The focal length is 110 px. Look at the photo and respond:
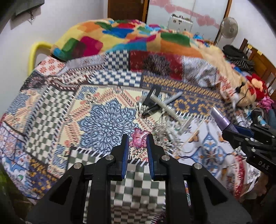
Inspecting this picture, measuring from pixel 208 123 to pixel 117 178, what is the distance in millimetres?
256

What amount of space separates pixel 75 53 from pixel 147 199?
23.62 inches

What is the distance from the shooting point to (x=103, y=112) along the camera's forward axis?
8.81 inches

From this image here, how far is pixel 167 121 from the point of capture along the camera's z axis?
22.3cm

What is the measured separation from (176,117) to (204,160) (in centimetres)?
12.0

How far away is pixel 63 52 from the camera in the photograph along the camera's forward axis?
0.39 m

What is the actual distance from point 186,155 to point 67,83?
377 mm

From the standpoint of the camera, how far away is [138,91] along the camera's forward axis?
0.26 meters

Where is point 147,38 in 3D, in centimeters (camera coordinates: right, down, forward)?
(3.5, -28.3, 34.0)

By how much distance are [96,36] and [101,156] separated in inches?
20.94

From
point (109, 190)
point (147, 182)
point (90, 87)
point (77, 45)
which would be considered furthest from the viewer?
point (77, 45)

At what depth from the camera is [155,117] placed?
22.6 centimetres

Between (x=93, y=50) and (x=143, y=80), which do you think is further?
(x=93, y=50)

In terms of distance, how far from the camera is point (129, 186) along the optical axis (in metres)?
0.15

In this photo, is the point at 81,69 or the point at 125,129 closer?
the point at 125,129

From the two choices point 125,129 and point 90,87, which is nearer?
point 125,129

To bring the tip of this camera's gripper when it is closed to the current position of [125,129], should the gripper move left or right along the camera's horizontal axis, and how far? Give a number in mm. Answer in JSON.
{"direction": "left", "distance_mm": 24}

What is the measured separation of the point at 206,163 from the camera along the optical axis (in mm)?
172

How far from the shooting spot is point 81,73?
0.30 metres

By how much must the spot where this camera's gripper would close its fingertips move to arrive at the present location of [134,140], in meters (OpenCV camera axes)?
(-0.007, 0.021, 0.065)

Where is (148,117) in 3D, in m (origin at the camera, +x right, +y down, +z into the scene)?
(0.023, 0.014, 0.225)

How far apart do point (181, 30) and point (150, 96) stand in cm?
159.9

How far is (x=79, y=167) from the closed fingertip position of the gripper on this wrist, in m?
0.08

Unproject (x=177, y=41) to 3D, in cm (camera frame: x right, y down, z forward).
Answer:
(16.4, -29.5, 35.3)

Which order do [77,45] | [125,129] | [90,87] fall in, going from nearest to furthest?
[125,129]
[90,87]
[77,45]

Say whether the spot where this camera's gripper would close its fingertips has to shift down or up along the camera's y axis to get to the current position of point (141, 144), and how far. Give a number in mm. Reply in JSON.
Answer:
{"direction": "down", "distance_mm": 28}

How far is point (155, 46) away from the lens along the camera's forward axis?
33.6 cm
